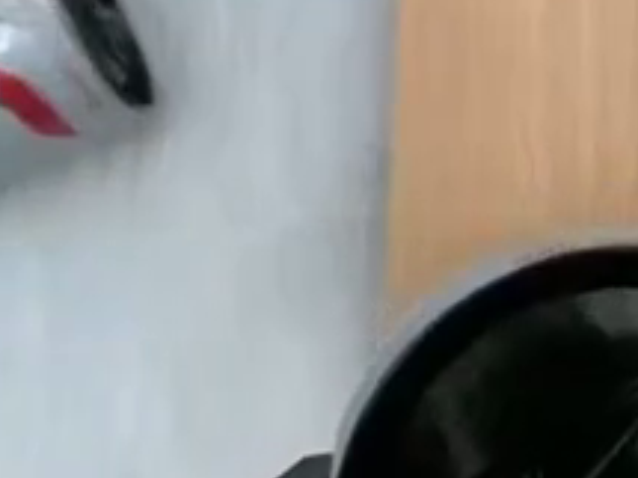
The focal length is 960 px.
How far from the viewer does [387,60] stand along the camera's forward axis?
28.8 cm

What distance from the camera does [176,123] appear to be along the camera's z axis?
0.29 metres

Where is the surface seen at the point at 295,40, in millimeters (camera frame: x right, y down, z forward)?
(-5, -56, 290)

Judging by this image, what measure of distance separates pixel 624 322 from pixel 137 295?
22.7 cm

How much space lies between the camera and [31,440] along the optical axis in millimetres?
303

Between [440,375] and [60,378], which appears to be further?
[60,378]

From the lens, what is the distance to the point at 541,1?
23.7 cm

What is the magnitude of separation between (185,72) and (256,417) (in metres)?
0.10

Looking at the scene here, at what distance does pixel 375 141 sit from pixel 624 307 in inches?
8.17

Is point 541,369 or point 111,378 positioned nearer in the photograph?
point 541,369

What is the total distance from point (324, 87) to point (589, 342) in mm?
212

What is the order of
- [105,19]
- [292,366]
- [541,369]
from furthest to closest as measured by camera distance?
[292,366] → [105,19] → [541,369]

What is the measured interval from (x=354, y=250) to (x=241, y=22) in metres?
0.07

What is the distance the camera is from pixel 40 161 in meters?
0.26

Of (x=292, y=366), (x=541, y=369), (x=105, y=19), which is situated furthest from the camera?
(x=292, y=366)

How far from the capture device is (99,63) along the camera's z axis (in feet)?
0.82

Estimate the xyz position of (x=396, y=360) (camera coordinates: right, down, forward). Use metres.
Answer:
(0.007, 0.011, 0.089)

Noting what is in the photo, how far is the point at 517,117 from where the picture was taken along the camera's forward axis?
239 mm

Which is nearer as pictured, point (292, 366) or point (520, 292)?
point (520, 292)

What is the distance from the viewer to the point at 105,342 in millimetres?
299

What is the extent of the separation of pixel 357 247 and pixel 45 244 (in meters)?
0.09

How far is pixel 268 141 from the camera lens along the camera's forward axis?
0.29m

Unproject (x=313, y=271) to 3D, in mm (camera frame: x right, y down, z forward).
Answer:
(-1, 10, 293)
